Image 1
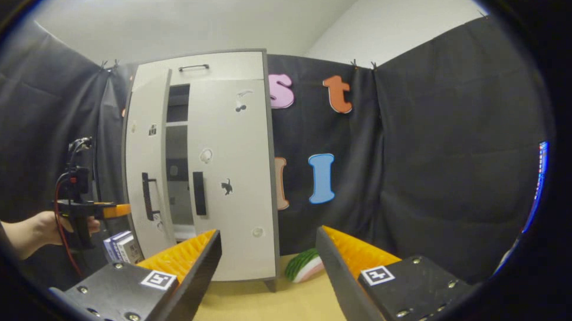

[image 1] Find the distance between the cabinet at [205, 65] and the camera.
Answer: The camera is 54.7 centimetres from the cabinet at [205, 65].
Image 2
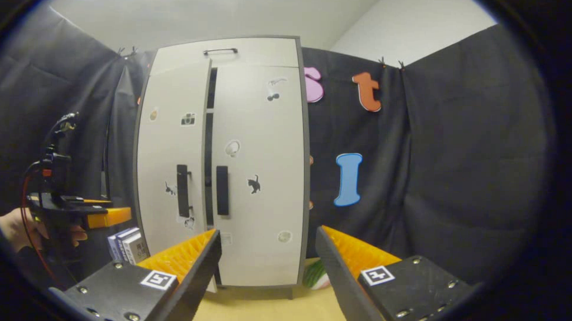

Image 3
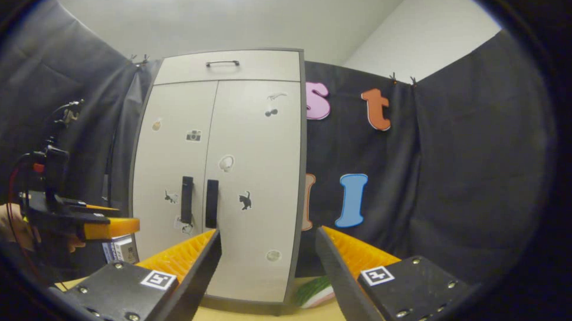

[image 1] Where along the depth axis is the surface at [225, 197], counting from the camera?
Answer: Maybe 52.8 centimetres.
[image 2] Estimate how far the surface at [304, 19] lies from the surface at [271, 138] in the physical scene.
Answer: Close to 250.9 centimetres.
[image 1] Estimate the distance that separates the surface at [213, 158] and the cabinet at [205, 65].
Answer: Somewhere around 38.5 centimetres.
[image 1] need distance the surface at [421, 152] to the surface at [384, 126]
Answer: My estimate is 33.3 centimetres.
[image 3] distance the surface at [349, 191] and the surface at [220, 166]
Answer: Roughly 65.0 centimetres.
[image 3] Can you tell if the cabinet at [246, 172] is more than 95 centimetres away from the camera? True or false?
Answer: False
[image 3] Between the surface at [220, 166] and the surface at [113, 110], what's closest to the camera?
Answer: the surface at [220, 166]
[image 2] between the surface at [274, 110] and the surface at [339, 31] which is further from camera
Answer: The surface at [339, 31] is further.
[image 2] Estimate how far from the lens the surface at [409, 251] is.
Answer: Somewhere near 84.8 centimetres.
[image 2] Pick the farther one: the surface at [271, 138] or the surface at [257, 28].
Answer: The more distant is the surface at [257, 28].
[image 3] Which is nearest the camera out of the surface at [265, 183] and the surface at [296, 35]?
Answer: the surface at [265, 183]
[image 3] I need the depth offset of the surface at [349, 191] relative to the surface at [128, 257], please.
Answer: It's 41.0 centimetres deeper.
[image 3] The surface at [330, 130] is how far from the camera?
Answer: Close to 89.2 centimetres.
